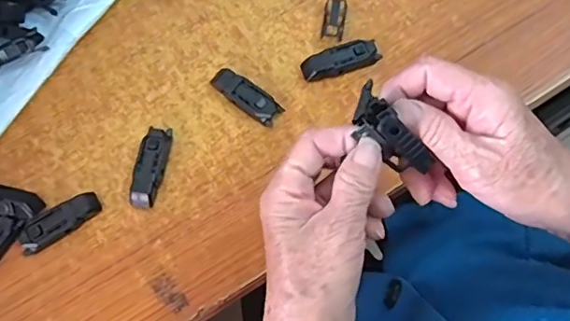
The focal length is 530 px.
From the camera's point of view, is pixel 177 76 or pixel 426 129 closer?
pixel 426 129

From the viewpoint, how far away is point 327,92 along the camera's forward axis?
0.45 m

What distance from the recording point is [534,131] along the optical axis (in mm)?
283

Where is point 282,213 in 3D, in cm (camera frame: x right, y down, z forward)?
(-0.1, 2.9, 28.8)

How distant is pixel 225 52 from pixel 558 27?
0.952 feet

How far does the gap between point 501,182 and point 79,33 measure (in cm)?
37.1

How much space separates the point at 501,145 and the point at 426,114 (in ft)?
0.14

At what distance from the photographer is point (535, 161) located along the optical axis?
277 mm

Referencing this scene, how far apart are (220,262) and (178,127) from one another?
0.12m

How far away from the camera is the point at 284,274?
10.91 inches

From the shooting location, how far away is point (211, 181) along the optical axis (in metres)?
0.43

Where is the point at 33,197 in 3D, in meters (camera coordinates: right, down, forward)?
(-0.199, 0.029, 0.420)

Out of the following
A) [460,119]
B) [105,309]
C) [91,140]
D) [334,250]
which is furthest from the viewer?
[91,140]

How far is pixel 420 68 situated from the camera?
300mm

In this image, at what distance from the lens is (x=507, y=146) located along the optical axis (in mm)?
281

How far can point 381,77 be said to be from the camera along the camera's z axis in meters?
0.45

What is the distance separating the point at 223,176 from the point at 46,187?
14.6cm

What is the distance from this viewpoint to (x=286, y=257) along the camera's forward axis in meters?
0.28

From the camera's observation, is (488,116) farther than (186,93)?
No

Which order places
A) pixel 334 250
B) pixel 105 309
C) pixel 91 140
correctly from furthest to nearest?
pixel 91 140
pixel 105 309
pixel 334 250

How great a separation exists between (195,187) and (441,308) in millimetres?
207

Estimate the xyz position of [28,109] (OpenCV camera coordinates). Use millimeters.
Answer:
(-221, -44, 457)

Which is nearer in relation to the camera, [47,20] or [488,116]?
[488,116]
